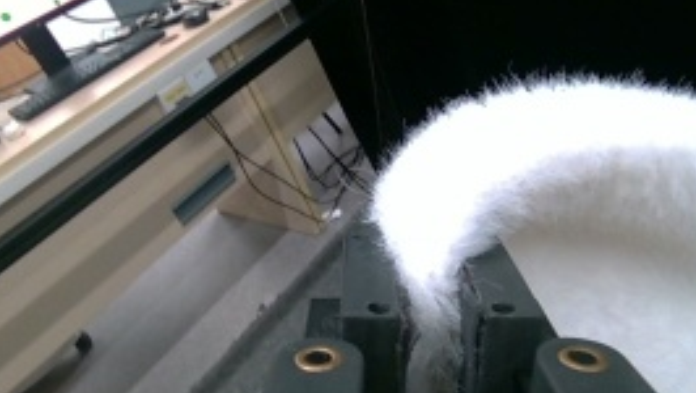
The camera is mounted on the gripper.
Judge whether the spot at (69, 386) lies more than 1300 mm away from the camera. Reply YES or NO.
YES

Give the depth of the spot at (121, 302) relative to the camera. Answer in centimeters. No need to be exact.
Roughly 195 cm

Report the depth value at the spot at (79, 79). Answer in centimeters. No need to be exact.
Roughly 145 cm

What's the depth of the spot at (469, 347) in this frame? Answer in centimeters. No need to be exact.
Roughly 8 cm

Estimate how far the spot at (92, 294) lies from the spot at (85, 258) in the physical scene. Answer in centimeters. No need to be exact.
Roughly 9 cm

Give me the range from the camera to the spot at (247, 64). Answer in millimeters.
Roughly 1204 mm

